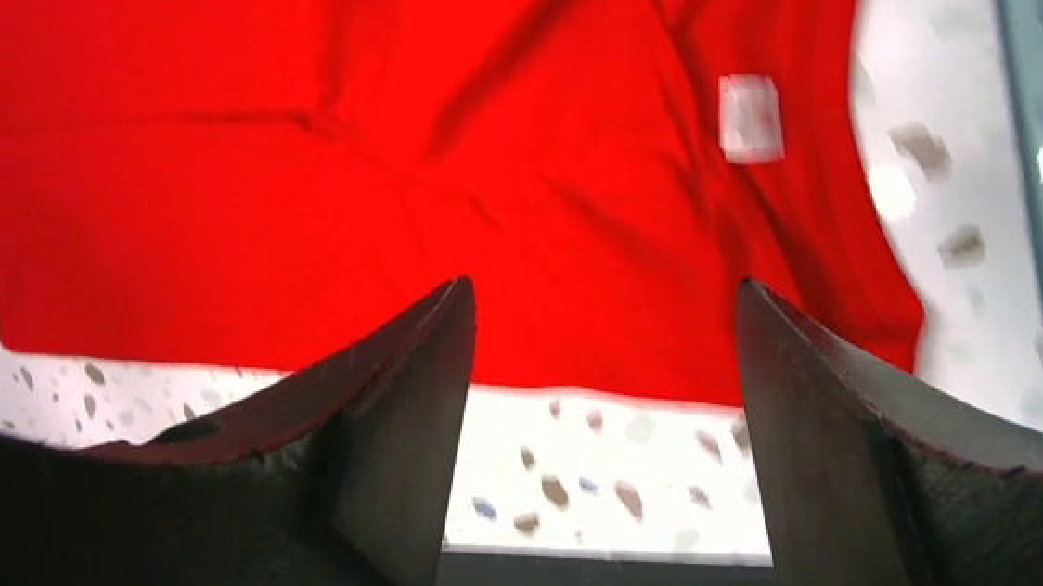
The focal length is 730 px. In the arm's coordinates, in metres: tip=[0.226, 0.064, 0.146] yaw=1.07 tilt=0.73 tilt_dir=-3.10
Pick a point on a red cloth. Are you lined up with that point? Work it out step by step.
Red cloth: pixel (373, 25)
Spot straight below the gripper: (759, 167)
Offset right in the picture ≈ -0.168 m
Offset up in the picture ≈ 0.049 m
Picture right, in the arm's axes = (cos(yaw), sin(yaw)) = (cos(1.07), sin(1.07)) = (0.480, 0.877)
Picture up, in the arm's axes = (-sin(yaw), cos(yaw)) = (-0.877, 0.480)
Move = offset right × picture right + offset up × picture up = -0.168 × (0.480, 0.877) + 0.049 × (-0.877, 0.480) = (-0.124, -0.124) m
Target = tip + move = (0.226, 0.064) + (-0.124, -0.124) = (0.102, -0.060) m
Length of the move = √((-0.124)² + (-0.124)²) = 0.175 m
Lined up (within 0.02 m)? 0.175 ≥ 0.02, so no
